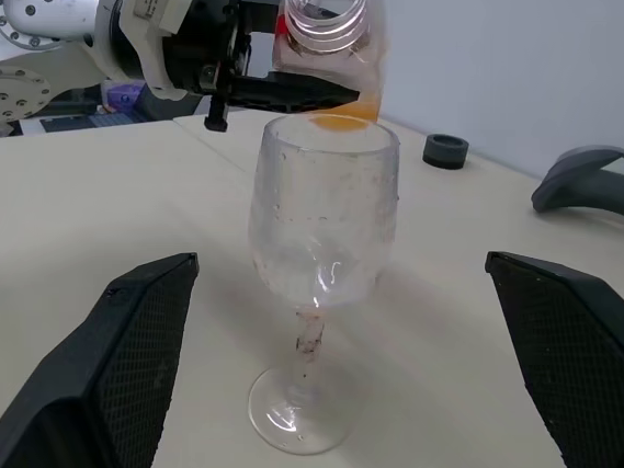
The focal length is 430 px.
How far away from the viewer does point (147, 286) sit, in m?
Roughly 0.075 metres.
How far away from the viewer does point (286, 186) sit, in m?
Roughly 0.186 metres.
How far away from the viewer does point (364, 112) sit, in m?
Roughly 0.255 metres.
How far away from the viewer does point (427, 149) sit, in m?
Roughly 0.659 metres.
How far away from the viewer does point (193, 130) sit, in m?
Roughly 0.690 metres.
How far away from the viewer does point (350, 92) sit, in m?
Roughly 0.244 metres.
